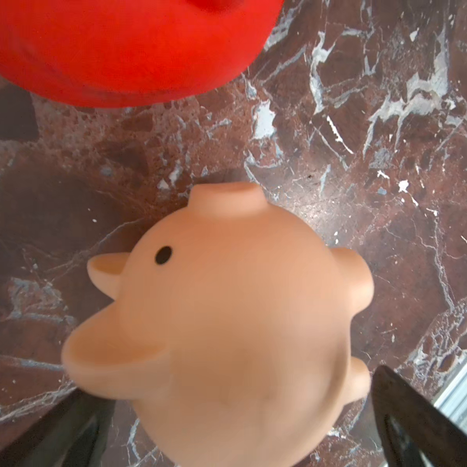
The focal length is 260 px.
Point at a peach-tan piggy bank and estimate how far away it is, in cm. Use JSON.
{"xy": [190, 286], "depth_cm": 8.1}
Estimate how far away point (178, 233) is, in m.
0.10
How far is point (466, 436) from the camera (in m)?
0.06
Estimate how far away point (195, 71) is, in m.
0.08
